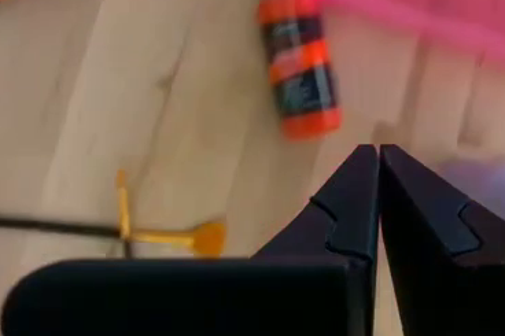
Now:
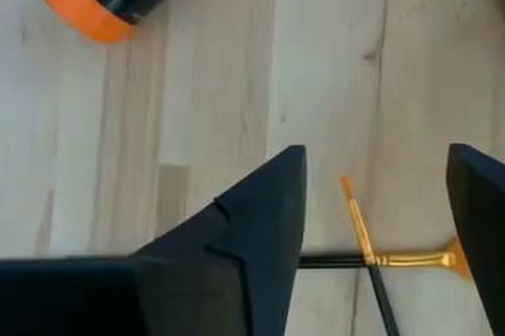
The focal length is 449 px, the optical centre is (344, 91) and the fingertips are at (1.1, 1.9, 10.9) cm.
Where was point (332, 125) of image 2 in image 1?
[120, 130]
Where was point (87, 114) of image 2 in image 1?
out of view
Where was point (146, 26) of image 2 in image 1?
out of view
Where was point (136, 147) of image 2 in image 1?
out of view
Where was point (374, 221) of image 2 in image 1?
[137, 206]
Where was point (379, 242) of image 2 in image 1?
[138, 221]
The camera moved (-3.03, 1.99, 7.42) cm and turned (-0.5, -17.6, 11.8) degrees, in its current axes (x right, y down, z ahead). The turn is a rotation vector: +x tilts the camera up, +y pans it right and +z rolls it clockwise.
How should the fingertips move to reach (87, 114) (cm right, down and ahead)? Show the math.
Same point in image 1: out of view, so can't triangulate
Estimated depth ≈ 18.4 cm
Right of the camera ≈ -10.7 cm
Down from the camera ≈ 0.9 cm
From the fingertips = (right, down, depth) − fingertips = (-10.7, 0.9, 18.4) − (1.1, 1.9, 10.9) = (-11.8, -1.0, 7.5) cm
Is that point where the fingertips would close? no
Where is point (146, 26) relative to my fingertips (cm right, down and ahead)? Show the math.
Same point in image 1: out of view, so can't triangulate
Estimated depth ≈ 18.5 cm
Right of the camera = (x − centre x) × depth ÷ focal length = (146 − 344) × 18.5 ÷ 449 = -8.2 cm
Down from the camera = (y − centre y) × depth ÷ focal length = (26 − 91) × 18.5 ÷ 449 = -2.7 cm
From the fingertips = (right, down, depth) − fingertips = (-8.2, -2.7, 18.5) − (1.1, 1.9, 10.9) = (-9.3, -4.6, 7.6) cm
Is that point where the fingertips would close? no
